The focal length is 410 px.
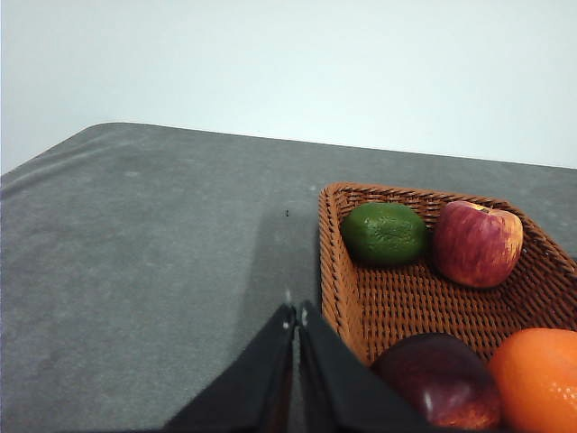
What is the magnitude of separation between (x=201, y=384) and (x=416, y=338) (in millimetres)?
135

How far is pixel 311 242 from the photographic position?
42.6cm

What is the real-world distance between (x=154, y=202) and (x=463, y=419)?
38.8 centimetres

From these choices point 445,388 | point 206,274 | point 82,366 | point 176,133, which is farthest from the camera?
point 176,133

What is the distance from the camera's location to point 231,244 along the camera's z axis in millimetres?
406

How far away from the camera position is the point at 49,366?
25.6 centimetres

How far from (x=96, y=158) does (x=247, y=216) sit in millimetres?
260

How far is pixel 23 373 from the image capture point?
0.821 feet

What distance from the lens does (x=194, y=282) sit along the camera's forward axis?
348 mm

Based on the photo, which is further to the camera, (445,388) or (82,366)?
(82,366)

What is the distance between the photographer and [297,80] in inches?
27.04

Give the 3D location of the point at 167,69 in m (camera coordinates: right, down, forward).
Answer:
(-0.220, -0.243, 0.681)

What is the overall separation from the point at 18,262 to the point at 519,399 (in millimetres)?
379

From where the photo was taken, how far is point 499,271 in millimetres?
334

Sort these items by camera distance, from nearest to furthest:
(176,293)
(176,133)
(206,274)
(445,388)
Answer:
(445,388)
(176,293)
(206,274)
(176,133)

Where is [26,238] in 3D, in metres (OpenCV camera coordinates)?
(-0.252, 0.021, 0.379)

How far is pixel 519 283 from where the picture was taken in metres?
0.348

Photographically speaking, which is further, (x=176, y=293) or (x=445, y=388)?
(x=176, y=293)

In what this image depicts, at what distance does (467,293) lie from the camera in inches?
14.12

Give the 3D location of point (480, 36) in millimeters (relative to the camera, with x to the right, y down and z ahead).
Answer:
(284, -283, 651)

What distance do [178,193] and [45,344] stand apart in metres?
0.251

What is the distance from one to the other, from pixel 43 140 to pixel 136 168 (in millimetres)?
311
